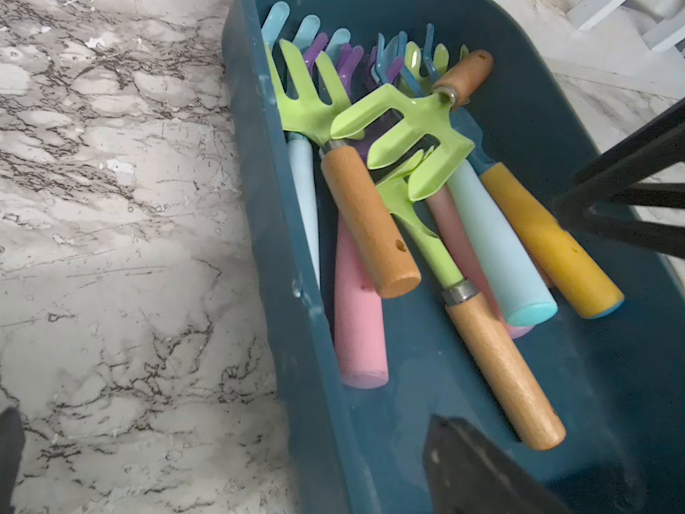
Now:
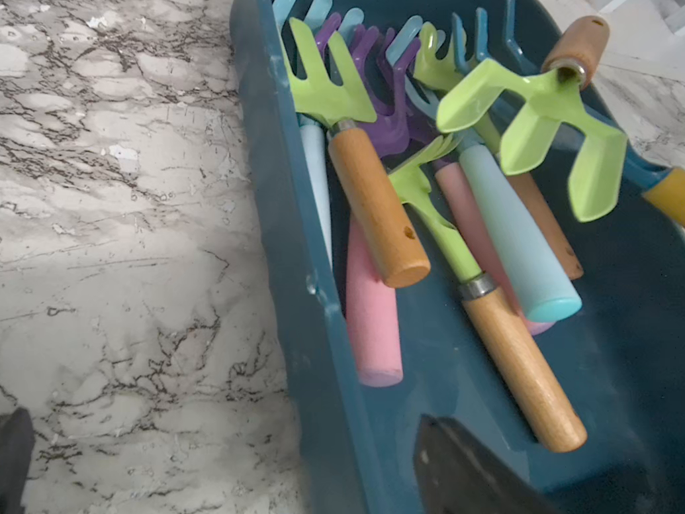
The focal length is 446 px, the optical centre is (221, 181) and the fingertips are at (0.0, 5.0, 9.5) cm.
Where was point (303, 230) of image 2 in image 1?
[289, 238]
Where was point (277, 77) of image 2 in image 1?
[265, 96]
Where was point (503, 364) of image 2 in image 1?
[485, 366]
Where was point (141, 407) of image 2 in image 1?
[138, 408]
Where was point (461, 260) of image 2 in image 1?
[444, 267]
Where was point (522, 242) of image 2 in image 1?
[501, 250]
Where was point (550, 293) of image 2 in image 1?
[527, 298]
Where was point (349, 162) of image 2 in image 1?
[341, 179]
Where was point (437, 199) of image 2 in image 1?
[421, 210]
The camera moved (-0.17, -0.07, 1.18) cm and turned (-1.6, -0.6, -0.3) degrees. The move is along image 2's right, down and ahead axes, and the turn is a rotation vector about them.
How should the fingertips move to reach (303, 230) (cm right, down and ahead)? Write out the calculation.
In image 1: (289, 238)
Lens distortion: small
Without the rotation = (289, 238) rotated by (1.6, 0.6, 0.3) degrees = (293, 226)
Shift in x = 293 - 303 = -10 px
Pixels from centre = 293 - 221 = 72 px
Depth = (focal length * move right - pixels from centre * move ahead) / shift = (446 * (-0.17) - 72 * 1.18) / (-10) = (-75.82 - 84.96) / (-10) = -160.78 / (-10) = 16.1 cm
Right of the camera ≈ 3.0 cm
Down from the camera ≈ 1.6 cm
From the fingertips = (right, down, depth) - fingertips = (3.0, 1.6, 16.1) - (0.0, 5.0, 9.5) = (3.0, -3.4, 6.6) cm
Between the fingers? no
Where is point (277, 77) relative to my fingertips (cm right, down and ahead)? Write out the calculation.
In image 1: (265, 96)
Lens distortion: small
Without the rotation = (265, 96) rotated by (1.6, 0.6, 0.3) degrees = (270, 83)
Shift in x = 270 - 277 = -7 px, too small to triangulate
Estimated depth ≈ 19.1 cm
Right of the camera ≈ 2.4 cm
Down from the camera ≈ -4.2 cm
From the fingertips = (right, down, depth) - fingertips = (2.4, -4.2, 19.1) - (0.0, 5.0, 9.5) = (2.4, -9.2, 9.6) cm
Between the fingers? no
